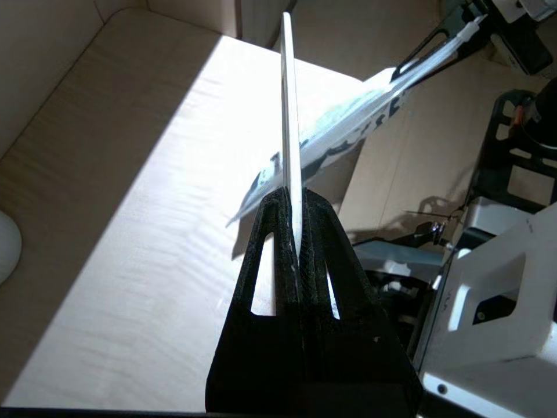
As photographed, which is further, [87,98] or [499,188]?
[499,188]

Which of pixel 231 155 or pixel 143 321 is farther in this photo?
pixel 231 155

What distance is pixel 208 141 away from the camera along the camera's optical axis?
1.395 feet

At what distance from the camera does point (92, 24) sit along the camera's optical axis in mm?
466

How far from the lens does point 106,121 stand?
42.9 cm

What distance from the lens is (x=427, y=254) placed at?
0.936m

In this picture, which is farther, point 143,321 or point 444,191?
point 444,191

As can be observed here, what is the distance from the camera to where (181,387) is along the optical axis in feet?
1.078

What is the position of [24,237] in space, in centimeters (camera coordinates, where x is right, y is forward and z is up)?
(-26.0, 37.1, -2.9)

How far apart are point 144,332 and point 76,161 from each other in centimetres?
20.5

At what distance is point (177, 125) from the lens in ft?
1.415

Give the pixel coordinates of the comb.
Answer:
[290, 116]

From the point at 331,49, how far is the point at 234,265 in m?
1.326

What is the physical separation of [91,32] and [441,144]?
1.208 m

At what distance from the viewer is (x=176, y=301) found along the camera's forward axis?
0.357 m

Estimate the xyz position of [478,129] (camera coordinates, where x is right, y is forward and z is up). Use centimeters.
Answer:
(72.0, 139.8, 28.6)

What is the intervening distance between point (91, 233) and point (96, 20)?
0.928 feet

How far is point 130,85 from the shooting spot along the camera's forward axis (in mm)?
449
